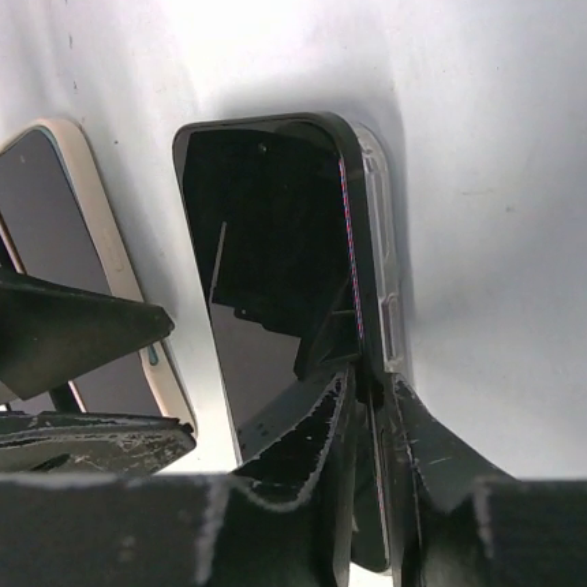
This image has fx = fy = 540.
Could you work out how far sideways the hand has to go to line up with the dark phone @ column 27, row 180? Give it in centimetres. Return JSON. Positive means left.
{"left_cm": 14.6}
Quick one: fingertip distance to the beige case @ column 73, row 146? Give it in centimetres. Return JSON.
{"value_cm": 15.7}
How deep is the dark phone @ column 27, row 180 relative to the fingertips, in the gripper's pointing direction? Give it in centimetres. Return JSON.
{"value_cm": 10.7}
